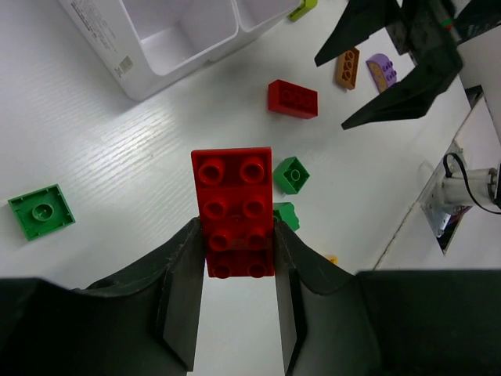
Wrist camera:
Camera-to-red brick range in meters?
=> 0.127 m
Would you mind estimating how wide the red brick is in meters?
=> 0.030 m
